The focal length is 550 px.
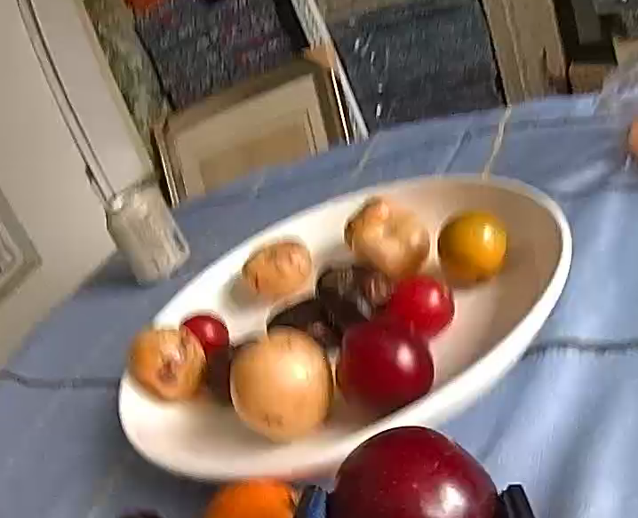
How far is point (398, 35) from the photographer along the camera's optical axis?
1307 mm

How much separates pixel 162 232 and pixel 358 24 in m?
1.021

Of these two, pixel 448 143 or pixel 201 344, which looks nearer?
pixel 201 344

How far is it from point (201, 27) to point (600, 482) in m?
1.703

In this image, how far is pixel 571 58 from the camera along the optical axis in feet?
3.862

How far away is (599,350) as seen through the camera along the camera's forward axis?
212 mm

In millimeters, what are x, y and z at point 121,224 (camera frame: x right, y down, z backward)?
(-197, -40, -520)

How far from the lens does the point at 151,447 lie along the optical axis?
23.2 cm

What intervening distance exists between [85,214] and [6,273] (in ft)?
0.959

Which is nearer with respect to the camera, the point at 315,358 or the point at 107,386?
the point at 315,358

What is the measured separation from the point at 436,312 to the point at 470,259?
0.042 metres

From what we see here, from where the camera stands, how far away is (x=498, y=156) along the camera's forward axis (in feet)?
1.493

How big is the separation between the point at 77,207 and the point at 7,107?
38.4cm

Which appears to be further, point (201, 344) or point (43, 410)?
point (43, 410)

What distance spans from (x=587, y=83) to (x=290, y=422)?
1225mm

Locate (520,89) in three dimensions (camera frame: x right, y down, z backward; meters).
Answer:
(0.476, -0.439, -1.250)

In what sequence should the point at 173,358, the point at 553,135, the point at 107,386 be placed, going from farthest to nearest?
the point at 553,135 > the point at 107,386 > the point at 173,358

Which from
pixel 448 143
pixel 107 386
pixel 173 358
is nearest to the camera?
pixel 173 358

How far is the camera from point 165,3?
5.202ft

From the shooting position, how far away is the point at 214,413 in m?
0.280

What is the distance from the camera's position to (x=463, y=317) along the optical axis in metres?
0.264

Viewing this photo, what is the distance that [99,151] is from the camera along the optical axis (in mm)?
1572

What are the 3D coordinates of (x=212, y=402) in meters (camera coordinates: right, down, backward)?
(-0.060, 0.076, -0.288)
